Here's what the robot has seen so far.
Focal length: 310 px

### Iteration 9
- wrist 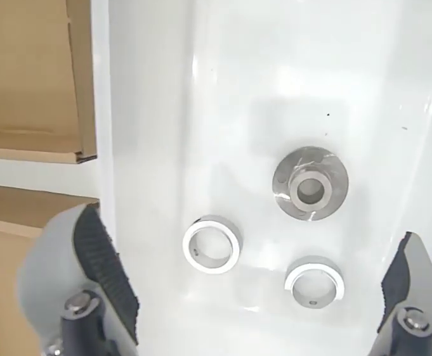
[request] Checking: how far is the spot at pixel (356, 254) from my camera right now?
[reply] From the lens, the spot at pixel (356, 254) is about 23 cm away.
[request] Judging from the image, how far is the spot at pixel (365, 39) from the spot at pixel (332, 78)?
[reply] In the real scene, the spot at pixel (365, 39) and the spot at pixel (332, 78) are separated by 3 cm, point to point.
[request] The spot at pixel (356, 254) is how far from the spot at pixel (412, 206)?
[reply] The 3D distance between the spot at pixel (412, 206) and the spot at pixel (356, 254) comes to 6 cm.

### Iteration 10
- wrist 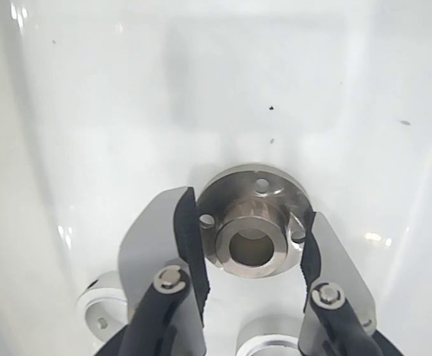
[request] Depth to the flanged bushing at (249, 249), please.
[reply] The z-distance from the camera to the flanged bushing at (249, 249) is 12 cm.
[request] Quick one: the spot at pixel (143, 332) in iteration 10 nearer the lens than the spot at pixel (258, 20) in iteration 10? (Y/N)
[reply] Y

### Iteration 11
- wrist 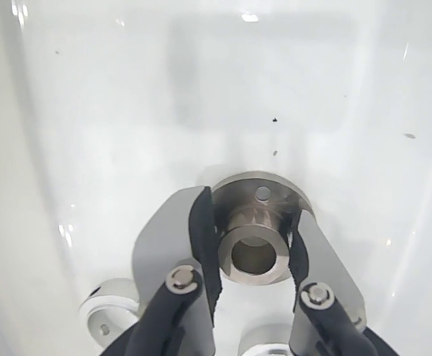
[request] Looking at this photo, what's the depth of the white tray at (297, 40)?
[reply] Relative to the camera, the white tray at (297, 40) sits at a depth of 11 cm.

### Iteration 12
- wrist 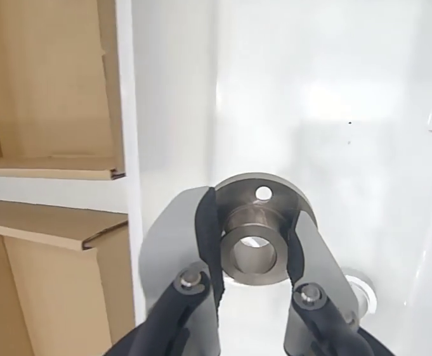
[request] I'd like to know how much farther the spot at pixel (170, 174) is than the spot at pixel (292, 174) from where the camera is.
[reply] Relative to the spot at pixel (292, 174), the spot at pixel (170, 174) is further back by 4 cm.
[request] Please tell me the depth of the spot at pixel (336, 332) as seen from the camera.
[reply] In camera coordinates, the spot at pixel (336, 332) has a depth of 7 cm.
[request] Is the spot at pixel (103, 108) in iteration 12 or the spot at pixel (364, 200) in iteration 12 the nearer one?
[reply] Between the spot at pixel (103, 108) in iteration 12 and the spot at pixel (364, 200) in iteration 12, the one closer to the camera is the spot at pixel (364, 200) in iteration 12.
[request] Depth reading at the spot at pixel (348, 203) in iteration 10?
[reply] The distance from the camera to the spot at pixel (348, 203) in iteration 10 is 13 cm.
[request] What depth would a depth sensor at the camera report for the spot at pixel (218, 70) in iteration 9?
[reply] The distance from the camera to the spot at pixel (218, 70) in iteration 9 comes out to 23 cm.
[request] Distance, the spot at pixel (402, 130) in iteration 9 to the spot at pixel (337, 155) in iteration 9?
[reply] From the spot at pixel (402, 130) in iteration 9 to the spot at pixel (337, 155) in iteration 9 it is 5 cm.
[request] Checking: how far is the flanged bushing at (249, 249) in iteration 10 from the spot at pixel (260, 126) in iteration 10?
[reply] Measured point to point, the flanged bushing at (249, 249) in iteration 10 and the spot at pixel (260, 126) in iteration 10 are 5 cm apart.
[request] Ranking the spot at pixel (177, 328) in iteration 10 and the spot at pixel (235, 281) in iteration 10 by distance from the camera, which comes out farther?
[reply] Between the spot at pixel (177, 328) in iteration 10 and the spot at pixel (235, 281) in iteration 10, the object deeper in the scene is the spot at pixel (235, 281) in iteration 10.
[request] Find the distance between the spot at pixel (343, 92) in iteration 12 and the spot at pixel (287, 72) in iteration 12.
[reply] The Euclidean distance from the spot at pixel (343, 92) in iteration 12 to the spot at pixel (287, 72) in iteration 12 measures 4 cm.
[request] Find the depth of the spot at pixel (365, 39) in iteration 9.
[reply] The distance from the camera to the spot at pixel (365, 39) in iteration 9 comes out to 20 cm.
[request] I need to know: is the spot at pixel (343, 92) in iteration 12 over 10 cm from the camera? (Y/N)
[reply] Y
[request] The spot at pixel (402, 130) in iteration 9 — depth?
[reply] Looking through the camera, the spot at pixel (402, 130) in iteration 9 is about 20 cm away.
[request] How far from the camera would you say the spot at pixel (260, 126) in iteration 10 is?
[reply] The camera sees the spot at pixel (260, 126) in iteration 10 at a depth of 13 cm.
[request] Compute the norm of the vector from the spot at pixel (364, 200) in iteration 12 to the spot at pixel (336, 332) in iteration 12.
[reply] The distance from the spot at pixel (364, 200) in iteration 12 to the spot at pixel (336, 332) in iteration 12 is 17 cm.
